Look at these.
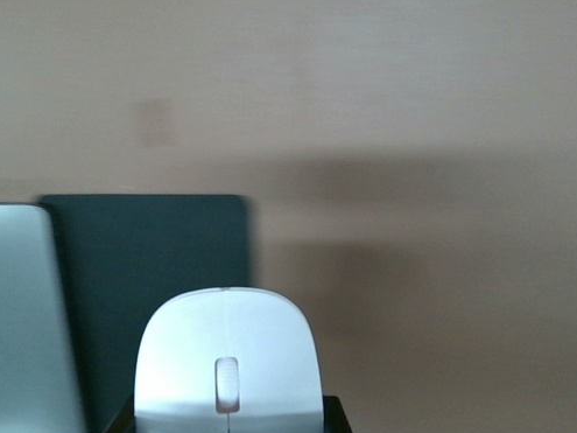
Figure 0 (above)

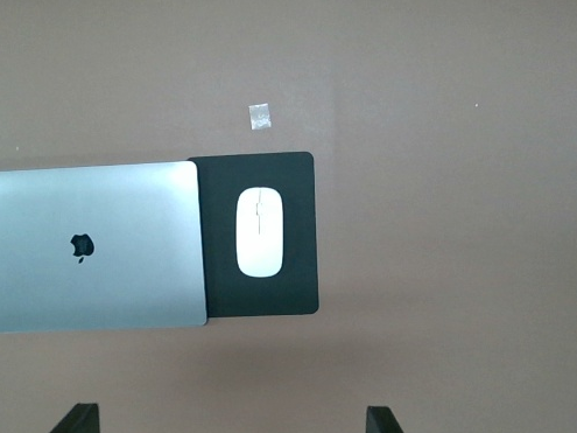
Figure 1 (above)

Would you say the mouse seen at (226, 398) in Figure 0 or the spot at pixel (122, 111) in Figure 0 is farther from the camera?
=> spot at pixel (122, 111) in Figure 0
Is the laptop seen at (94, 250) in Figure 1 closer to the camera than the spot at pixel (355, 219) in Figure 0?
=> No
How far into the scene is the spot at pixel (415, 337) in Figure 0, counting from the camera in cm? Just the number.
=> 29.9
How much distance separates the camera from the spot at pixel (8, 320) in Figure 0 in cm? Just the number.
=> 32.7
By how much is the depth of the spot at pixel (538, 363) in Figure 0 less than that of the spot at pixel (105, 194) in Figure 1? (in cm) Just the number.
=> 26.3
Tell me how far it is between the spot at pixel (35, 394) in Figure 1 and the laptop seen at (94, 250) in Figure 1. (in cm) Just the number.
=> 22.4
